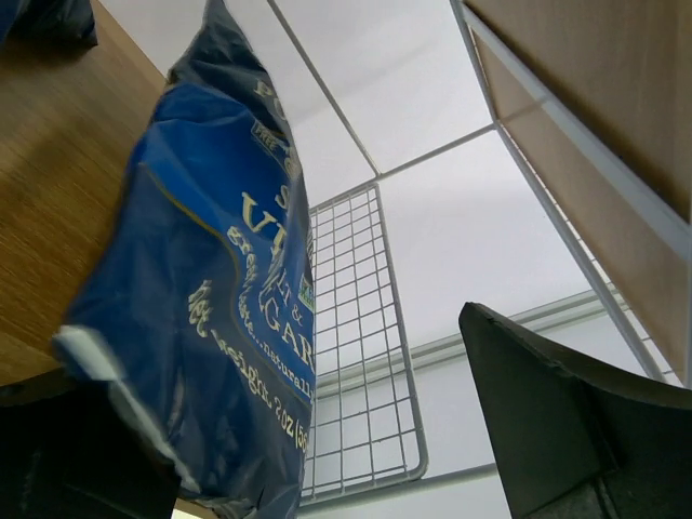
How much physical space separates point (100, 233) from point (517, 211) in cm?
45.2

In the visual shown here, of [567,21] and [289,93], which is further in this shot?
[289,93]

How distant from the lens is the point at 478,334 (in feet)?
0.443

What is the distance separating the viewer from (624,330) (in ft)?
0.479

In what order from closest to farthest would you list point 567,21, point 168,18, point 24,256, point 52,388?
point 52,388 < point 567,21 < point 24,256 < point 168,18

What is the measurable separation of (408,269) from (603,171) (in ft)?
1.483

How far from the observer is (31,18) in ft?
0.465

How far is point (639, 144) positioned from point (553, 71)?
0.047m

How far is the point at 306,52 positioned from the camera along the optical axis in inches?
14.10

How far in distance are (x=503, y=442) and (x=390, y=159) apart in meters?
0.357

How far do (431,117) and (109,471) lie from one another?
1.289 ft

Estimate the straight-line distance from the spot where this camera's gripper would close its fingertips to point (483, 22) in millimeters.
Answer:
142

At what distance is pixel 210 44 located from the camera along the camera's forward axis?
12.5 cm

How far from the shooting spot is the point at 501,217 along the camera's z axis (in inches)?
19.63

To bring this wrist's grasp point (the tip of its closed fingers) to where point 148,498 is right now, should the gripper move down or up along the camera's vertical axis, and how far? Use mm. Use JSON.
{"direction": "down", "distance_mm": 35}

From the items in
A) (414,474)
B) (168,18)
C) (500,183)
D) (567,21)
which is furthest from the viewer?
(500,183)

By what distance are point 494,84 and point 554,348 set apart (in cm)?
16.5

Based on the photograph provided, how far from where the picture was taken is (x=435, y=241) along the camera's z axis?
0.520 m

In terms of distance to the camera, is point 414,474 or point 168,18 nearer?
point 414,474

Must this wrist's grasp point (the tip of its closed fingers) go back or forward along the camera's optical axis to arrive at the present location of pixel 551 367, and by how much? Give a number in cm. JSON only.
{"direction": "back", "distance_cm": 5.9}

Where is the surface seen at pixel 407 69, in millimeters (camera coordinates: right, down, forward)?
(53, -172, 372)

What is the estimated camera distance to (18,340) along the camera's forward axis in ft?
0.361

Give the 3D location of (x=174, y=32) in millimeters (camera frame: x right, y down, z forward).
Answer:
(-144, -192, 347)

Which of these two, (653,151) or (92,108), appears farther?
(92,108)

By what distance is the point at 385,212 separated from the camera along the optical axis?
1.591 feet

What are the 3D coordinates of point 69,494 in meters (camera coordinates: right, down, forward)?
(-0.048, 0.040, 0.071)

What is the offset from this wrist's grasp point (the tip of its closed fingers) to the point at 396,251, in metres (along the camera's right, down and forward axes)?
(0.063, -0.034, 0.380)
